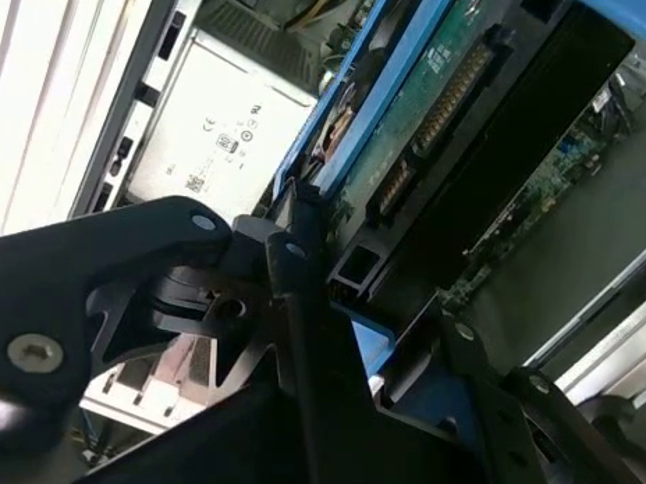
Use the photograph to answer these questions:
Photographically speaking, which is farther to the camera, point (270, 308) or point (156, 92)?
point (156, 92)

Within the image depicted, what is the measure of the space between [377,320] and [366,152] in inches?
1.63

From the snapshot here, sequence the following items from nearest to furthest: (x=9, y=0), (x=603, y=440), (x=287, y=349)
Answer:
(x=287, y=349), (x=603, y=440), (x=9, y=0)

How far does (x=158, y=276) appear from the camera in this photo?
10.4 cm

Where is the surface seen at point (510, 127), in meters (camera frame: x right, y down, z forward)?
(0.036, -0.022, 0.107)

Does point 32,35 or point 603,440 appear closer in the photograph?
point 603,440

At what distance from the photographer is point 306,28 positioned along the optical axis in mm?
443

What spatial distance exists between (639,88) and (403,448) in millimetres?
458

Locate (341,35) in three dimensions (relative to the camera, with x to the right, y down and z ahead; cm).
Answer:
(1.4, -16.0, 43.6)

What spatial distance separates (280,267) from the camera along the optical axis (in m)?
0.106

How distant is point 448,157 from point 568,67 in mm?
26

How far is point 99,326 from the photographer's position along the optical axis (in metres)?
0.094

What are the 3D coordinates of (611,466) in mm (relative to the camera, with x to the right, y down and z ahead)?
(53, 41, 99)

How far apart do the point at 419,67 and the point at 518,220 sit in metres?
0.420

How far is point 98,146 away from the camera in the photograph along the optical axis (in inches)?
12.67

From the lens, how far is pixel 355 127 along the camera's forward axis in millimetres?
147

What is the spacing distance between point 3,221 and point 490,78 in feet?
1.850

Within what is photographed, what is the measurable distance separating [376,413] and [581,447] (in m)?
0.049

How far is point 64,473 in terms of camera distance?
64 millimetres

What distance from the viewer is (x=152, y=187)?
0.350 metres

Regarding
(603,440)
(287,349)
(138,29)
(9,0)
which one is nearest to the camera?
(287,349)

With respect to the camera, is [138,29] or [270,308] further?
[138,29]

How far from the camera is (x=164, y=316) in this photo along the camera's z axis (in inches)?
4.17
